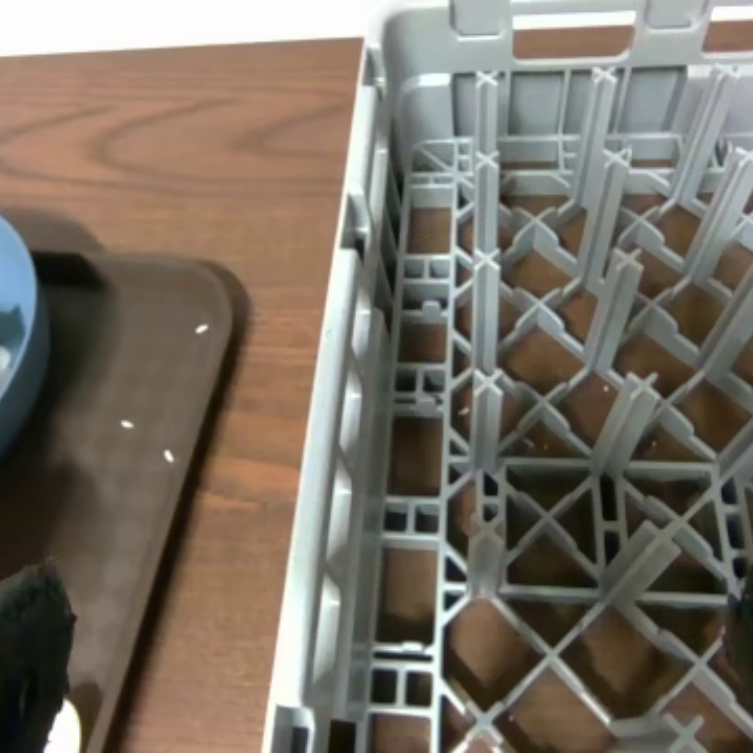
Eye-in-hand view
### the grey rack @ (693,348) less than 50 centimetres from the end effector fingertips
Yep.

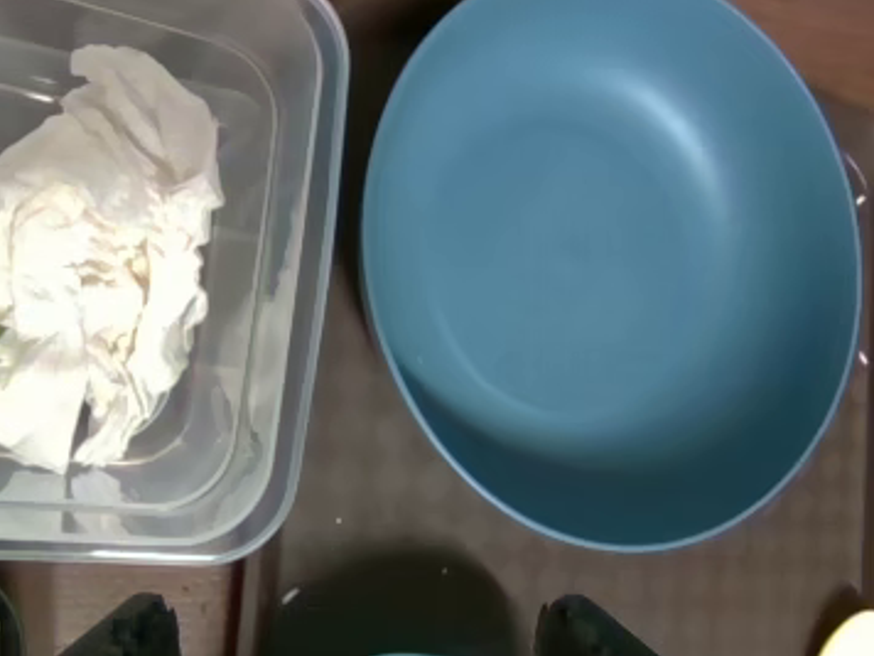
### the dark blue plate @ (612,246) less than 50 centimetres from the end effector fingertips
Yep.

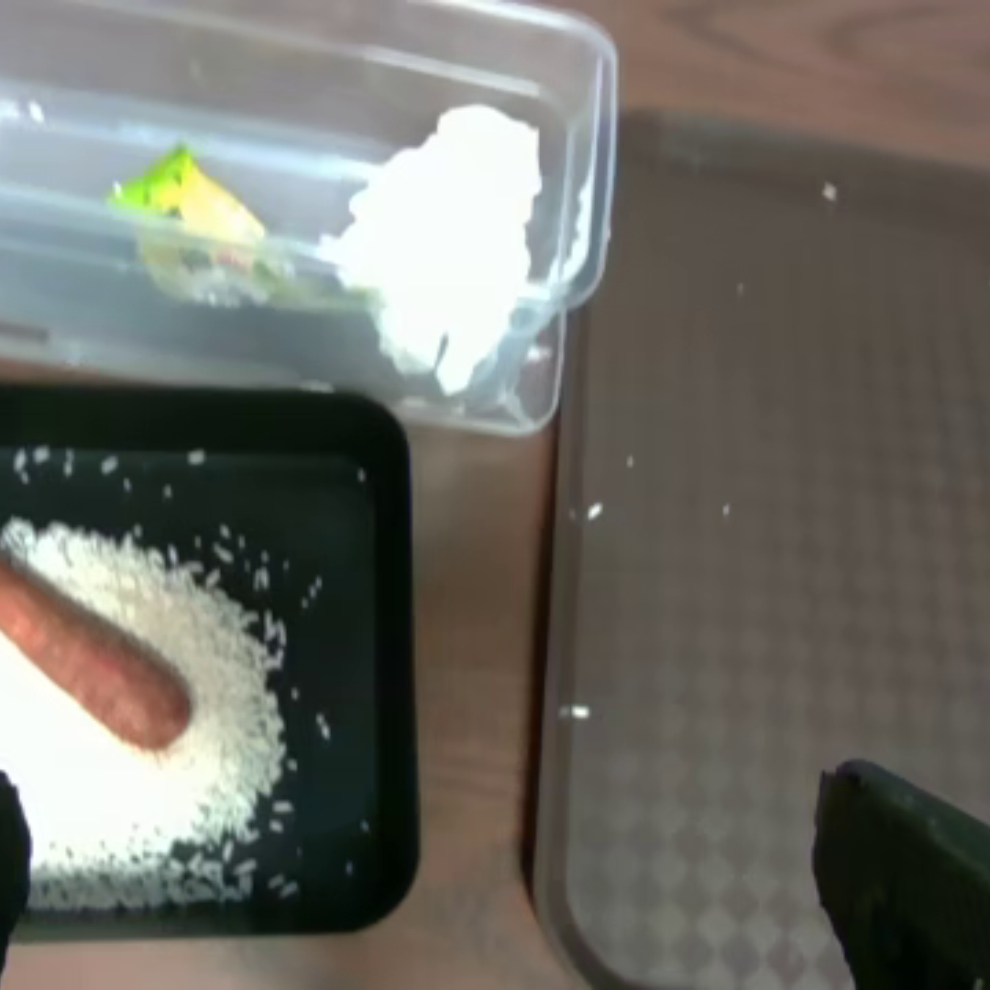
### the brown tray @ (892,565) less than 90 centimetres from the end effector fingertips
Yep.

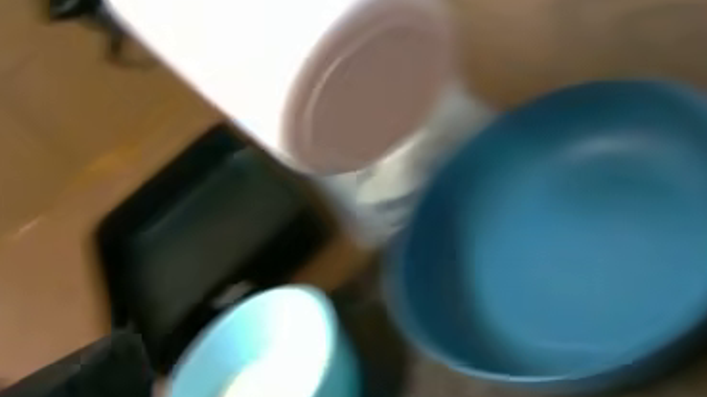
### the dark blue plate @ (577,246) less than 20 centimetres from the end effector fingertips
Nope.

